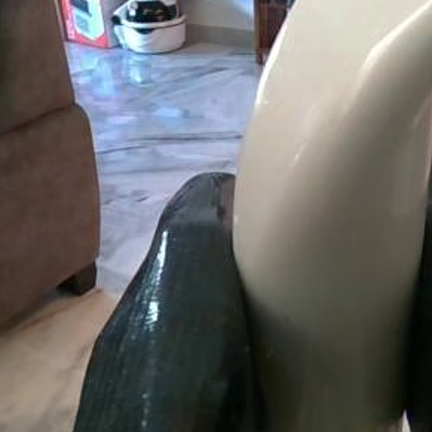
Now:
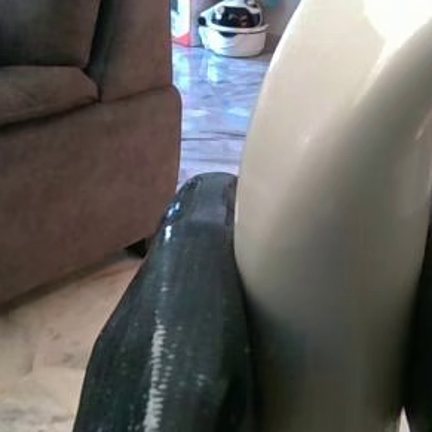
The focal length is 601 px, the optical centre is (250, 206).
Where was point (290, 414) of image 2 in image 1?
on the gripper
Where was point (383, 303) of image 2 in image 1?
on the gripper
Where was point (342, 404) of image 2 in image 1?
on the gripper
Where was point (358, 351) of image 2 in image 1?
on the gripper
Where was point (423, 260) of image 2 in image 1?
on the gripper
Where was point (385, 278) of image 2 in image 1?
on the gripper
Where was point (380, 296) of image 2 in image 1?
on the gripper
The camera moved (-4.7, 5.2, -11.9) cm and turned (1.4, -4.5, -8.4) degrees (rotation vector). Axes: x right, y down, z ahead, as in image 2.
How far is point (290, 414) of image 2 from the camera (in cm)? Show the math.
Match in image 1: it moves with the camera, so can't triangulate
Depth ~ 7.2 cm
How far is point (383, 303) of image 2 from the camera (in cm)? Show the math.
Match in image 1: it moves with the camera, so can't triangulate
Depth ~ 6.4 cm
